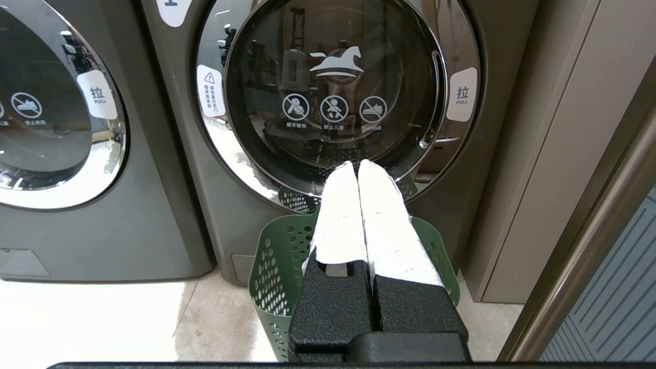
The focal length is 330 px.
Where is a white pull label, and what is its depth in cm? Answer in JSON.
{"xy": [463, 82], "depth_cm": 58.5}
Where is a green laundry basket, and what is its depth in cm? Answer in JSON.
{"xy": [285, 236], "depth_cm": 76.2}
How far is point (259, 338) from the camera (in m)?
0.824
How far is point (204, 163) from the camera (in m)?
0.716
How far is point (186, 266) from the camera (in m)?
0.932
